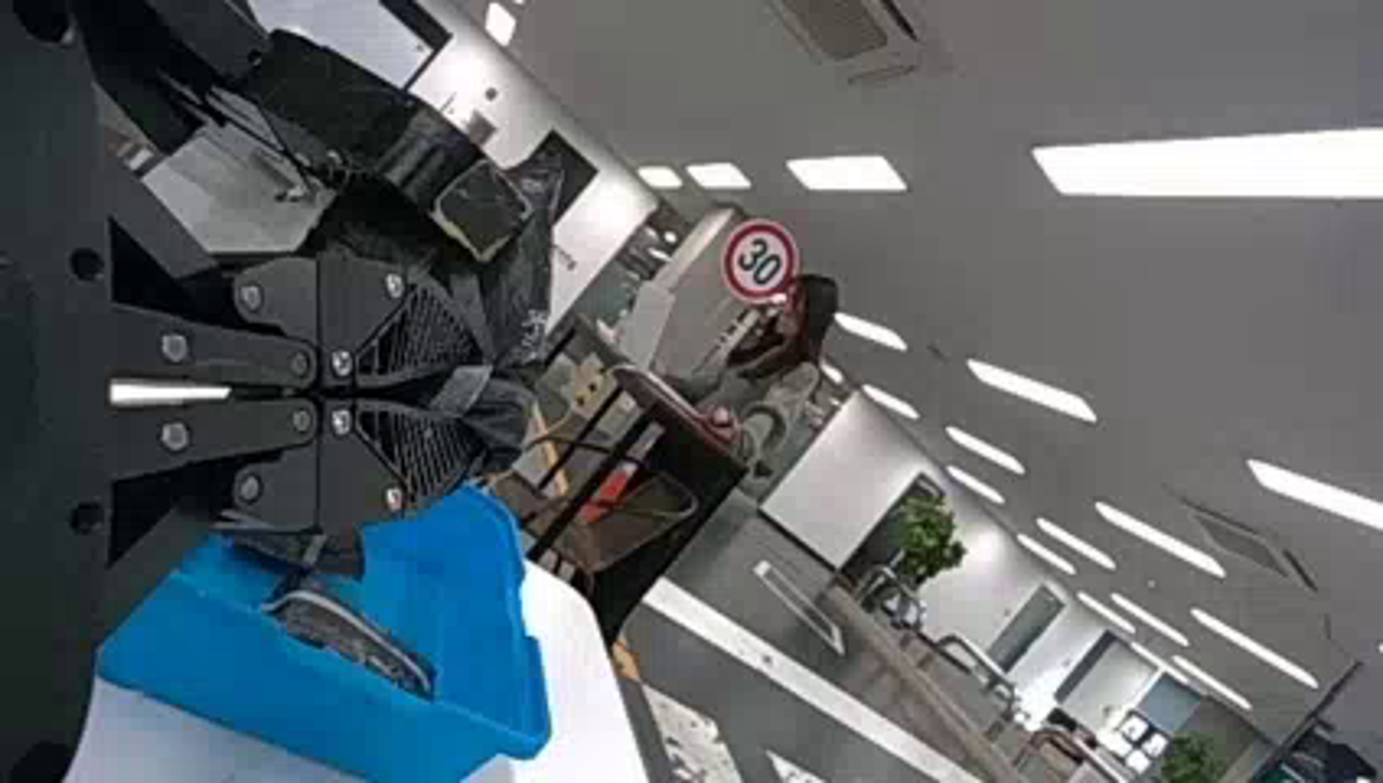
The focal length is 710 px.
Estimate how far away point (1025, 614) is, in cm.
623.1
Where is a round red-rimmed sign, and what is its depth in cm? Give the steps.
Pixel: (758, 259)
Edge pixels: (759, 220), (759, 301)
Size in pixels = 301 - 220 = 81 px
Physical size ≈ 43.8 cm
Distance = focal length · physical size / size in pixels = 710 · 43.8 / 81 = 383.9 cm
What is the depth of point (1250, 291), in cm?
279.5
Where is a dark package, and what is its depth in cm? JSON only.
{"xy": [357, 637], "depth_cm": 43.3}
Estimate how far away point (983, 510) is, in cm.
652.6
